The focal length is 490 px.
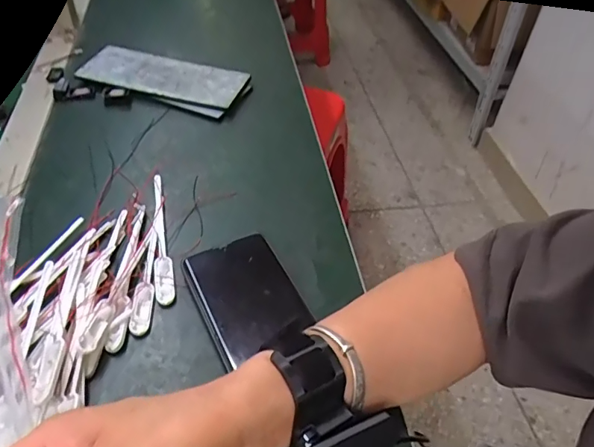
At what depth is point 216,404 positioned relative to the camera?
0.791 feet

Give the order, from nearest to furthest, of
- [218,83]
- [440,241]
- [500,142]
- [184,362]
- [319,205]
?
[184,362]
[319,205]
[218,83]
[440,241]
[500,142]

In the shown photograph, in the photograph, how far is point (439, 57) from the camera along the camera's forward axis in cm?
214.5

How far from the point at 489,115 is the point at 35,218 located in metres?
1.75

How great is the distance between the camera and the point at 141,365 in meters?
0.35

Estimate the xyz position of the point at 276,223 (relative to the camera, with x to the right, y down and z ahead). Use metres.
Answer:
(-0.019, 0.000, 0.446)

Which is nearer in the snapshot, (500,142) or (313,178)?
(313,178)

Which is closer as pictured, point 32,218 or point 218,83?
point 32,218

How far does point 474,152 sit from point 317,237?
5.014 feet

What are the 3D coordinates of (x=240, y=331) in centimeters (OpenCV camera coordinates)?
(-4.2, 8.0, 36.1)

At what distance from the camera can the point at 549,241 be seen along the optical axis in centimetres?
31.8

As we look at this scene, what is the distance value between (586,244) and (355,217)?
1.18m

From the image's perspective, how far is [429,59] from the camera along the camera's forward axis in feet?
7.15

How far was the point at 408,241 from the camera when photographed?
1.41m

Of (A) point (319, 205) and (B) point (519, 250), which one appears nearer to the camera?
(B) point (519, 250)

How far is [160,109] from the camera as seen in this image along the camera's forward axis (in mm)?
559

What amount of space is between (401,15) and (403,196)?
1.56m

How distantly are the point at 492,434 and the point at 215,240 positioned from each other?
35.77 inches

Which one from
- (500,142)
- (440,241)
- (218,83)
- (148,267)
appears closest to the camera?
(148,267)

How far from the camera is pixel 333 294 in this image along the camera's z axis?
38.5 centimetres

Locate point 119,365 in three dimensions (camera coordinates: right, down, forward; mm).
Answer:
(-126, 101, 349)

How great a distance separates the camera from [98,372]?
1.130ft

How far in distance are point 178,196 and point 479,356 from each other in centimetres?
29.4
